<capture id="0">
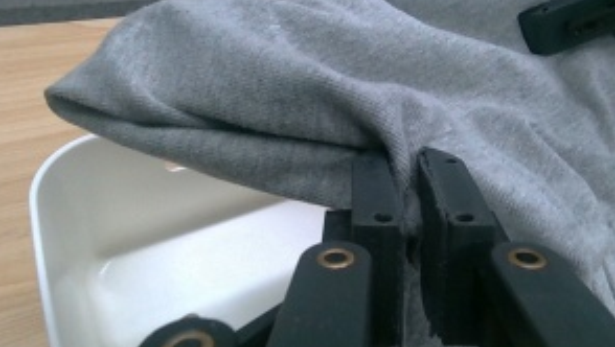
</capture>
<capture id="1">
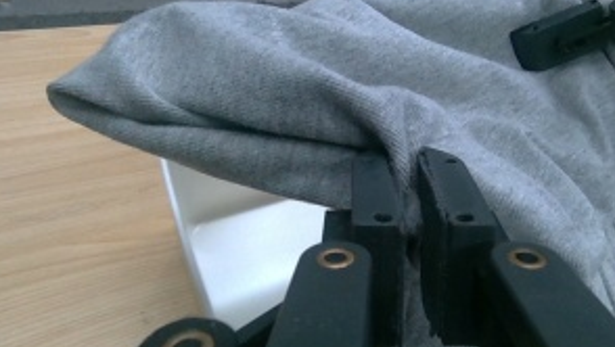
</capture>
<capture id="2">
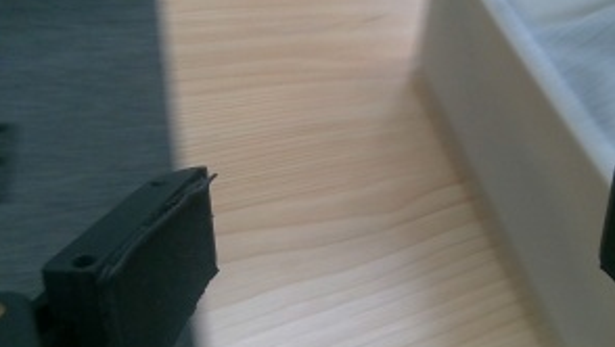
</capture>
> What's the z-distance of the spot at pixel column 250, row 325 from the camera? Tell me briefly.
Roughly 19.1 centimetres.
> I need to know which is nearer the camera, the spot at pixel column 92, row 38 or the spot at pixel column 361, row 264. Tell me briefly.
Looks like the spot at pixel column 361, row 264.
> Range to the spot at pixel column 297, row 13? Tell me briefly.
Approximately 30.0 centimetres.
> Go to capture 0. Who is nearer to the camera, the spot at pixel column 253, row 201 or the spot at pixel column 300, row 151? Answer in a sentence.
The spot at pixel column 300, row 151 is nearer.
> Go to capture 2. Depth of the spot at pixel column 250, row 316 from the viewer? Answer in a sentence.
The depth is 19.2 centimetres.
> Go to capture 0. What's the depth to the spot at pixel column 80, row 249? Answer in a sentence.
It's roughly 27.7 centimetres from the lens.
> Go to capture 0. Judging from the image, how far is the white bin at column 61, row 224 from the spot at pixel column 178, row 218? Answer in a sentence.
It comes to 8.3 centimetres.
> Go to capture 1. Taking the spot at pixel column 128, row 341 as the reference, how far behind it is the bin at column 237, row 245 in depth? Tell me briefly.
Estimated 5.1 centimetres.
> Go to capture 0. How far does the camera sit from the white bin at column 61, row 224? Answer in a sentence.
I'd say 23.7 centimetres.
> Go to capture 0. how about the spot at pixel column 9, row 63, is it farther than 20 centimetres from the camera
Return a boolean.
True
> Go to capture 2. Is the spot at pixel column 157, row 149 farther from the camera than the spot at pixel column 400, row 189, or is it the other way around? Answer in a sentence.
That would be the spot at pixel column 157, row 149.
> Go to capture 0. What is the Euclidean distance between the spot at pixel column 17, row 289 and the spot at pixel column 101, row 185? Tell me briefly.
Just about 8.3 centimetres.
